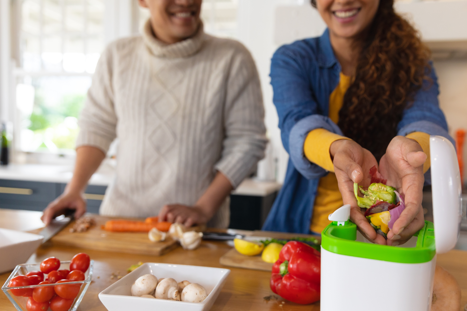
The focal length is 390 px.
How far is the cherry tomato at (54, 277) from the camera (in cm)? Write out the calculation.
Endpoints: (45, 279), (62, 272)
True span ≈ 3.2 cm
Span in the image = √((62 − 45)² + (279 − 272)²) = 18 px
Distance = focal length × true span / span in the image = 390 × 3.2 / 18 = 69.3 cm
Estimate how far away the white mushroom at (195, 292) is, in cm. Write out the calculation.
Endpoints: (180, 294), (207, 294)
True span ≈ 4.3 cm
Span in the image = 207 − 180 = 27 px
Distance = focal length × true span / span in the image = 390 × 4.3 / 27 = 62.1 cm
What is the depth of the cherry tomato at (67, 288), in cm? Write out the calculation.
Endpoints: (53, 288), (80, 288)
True span ≈ 4.3 cm
Span in the image = 80 − 53 = 27 px
Distance = focal length × true span / span in the image = 390 × 4.3 / 27 = 62.1 cm
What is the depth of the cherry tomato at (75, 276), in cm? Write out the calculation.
Endpoints: (66, 276), (84, 276)
True span ≈ 3.2 cm
Span in the image = 84 − 66 = 18 px
Distance = focal length × true span / span in the image = 390 × 3.2 / 18 = 69.3 cm
